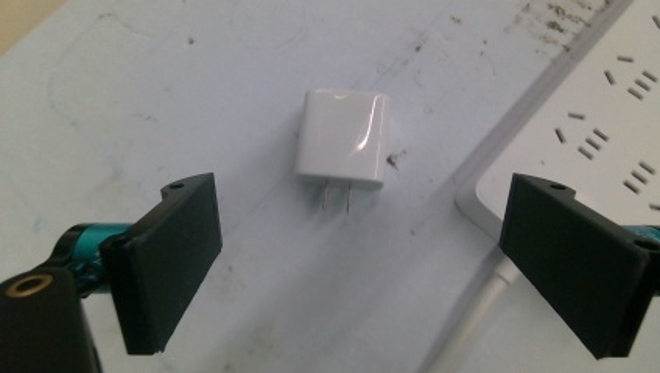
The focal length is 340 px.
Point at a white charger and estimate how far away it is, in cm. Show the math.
Location: (343, 140)
Edges: (338, 184), (346, 90)
Apparent span = √((346 - 338)² + (184 - 90)²) = 94 px
Real span ≈ 4.9 cm
Distance = focal length × real span / apparent span = 340 × 4.9 / 94 = 17.7 cm
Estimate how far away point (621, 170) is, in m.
0.163
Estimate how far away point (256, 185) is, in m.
0.197
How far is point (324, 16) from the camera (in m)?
0.222
